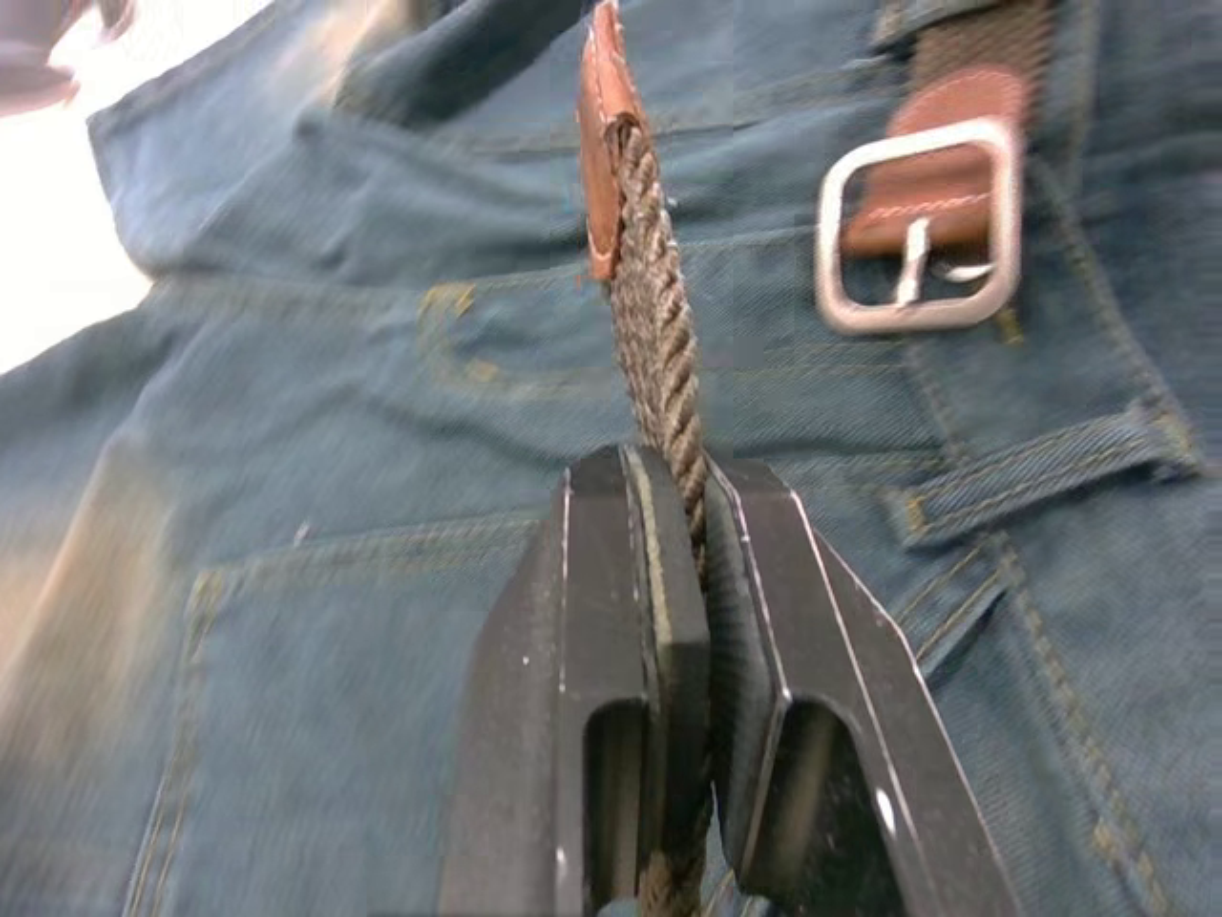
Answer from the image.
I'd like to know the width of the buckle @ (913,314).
About 46 mm
